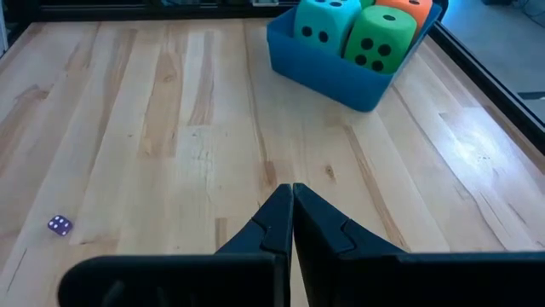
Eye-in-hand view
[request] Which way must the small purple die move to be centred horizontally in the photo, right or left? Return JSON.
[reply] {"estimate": "right"}
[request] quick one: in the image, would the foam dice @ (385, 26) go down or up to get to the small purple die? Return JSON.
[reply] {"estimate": "down"}
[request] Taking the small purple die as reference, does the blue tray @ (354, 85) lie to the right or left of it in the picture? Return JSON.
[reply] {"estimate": "right"}
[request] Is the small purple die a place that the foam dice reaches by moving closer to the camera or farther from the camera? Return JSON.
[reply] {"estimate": "closer"}
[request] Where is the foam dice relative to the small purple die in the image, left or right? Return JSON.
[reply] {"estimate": "right"}
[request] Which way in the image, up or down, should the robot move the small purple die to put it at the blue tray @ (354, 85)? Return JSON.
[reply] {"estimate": "up"}
